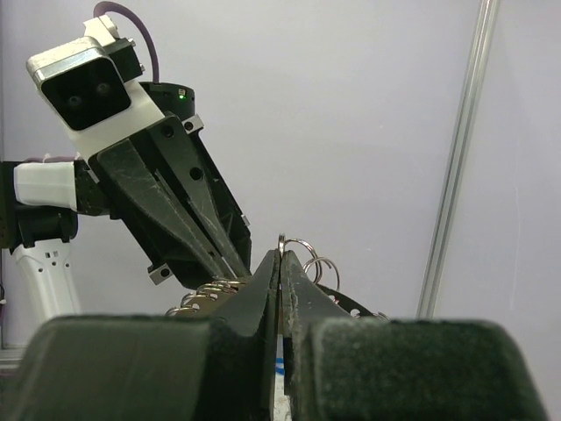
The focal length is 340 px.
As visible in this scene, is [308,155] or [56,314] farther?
[308,155]

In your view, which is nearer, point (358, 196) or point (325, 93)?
point (325, 93)

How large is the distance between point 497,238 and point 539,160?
0.18 meters

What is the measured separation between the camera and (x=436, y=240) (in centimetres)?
90.3

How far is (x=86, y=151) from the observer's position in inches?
8.21

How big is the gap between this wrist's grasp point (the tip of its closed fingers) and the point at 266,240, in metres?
0.68

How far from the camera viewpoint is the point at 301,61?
76.2cm

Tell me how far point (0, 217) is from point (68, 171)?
167mm

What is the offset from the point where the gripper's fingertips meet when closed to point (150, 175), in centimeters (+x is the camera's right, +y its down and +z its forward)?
(-7.8, -4.1, 5.2)

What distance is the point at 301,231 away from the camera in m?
0.83

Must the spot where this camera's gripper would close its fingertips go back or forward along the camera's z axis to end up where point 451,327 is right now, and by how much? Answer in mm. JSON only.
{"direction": "back", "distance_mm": 115}

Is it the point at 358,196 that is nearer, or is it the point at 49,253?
the point at 49,253

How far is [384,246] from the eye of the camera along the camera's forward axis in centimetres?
88.7

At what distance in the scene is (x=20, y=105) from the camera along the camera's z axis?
2.157 feet

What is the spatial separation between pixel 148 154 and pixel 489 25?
90.8 cm

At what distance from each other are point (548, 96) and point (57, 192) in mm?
844

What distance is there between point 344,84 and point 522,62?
14.63 inches

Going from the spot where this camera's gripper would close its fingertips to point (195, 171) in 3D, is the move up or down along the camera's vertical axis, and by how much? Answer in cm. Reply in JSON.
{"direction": "up", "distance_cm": 4.5}

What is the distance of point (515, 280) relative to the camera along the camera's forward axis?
69.3cm

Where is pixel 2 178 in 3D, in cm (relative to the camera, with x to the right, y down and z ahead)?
(-36.3, -4.6, 43.8)

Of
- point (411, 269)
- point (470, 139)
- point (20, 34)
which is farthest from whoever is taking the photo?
point (411, 269)

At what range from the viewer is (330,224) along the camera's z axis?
2.775 ft

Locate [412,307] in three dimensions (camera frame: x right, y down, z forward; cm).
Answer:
(35.4, 25.6, 93.9)

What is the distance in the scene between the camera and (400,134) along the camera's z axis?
2.755 ft

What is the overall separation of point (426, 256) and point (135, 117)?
0.87 meters

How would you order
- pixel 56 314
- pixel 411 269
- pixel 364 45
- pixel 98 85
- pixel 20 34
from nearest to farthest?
pixel 98 85 < pixel 56 314 < pixel 20 34 < pixel 364 45 < pixel 411 269

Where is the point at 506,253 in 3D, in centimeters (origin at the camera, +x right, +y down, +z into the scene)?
(47.2, 8.2, 72.0)
